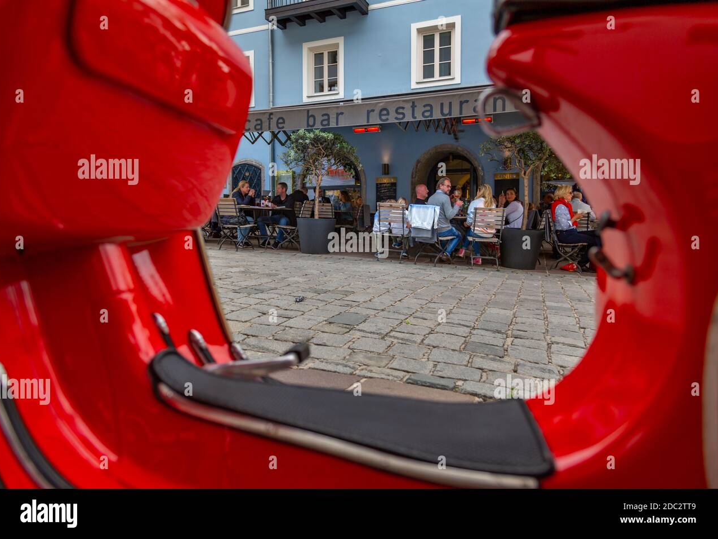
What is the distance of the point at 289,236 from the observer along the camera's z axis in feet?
30.9

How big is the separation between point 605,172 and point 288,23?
49.2ft

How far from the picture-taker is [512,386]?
2115 mm

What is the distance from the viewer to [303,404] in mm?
690

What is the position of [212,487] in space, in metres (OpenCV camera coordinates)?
(-0.22, 0.33, 0.67)

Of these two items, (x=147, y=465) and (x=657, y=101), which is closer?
(x=657, y=101)

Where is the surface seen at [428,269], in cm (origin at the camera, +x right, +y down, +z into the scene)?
(101, 0, 656)

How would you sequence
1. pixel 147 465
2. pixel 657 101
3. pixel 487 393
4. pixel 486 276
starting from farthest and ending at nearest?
pixel 486 276
pixel 487 393
pixel 147 465
pixel 657 101

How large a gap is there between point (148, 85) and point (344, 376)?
5.63 ft

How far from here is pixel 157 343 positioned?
0.80m

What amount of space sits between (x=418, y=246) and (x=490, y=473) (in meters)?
8.80

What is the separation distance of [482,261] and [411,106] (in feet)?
9.35

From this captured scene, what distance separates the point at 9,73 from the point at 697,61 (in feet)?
2.72

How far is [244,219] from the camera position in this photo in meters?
9.68

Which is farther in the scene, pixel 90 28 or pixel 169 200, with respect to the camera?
pixel 169 200

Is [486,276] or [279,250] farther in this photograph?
[279,250]

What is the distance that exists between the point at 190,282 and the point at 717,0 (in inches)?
40.4

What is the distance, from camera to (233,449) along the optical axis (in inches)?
25.6

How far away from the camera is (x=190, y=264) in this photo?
1.07m

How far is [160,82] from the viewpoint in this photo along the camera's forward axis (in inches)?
27.3

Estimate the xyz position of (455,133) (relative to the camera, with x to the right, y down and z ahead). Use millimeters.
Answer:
(2502, -3499, 11598)

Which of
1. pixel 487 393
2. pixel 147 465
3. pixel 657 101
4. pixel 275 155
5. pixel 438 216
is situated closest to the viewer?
pixel 657 101

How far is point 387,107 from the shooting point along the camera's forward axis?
6.66m
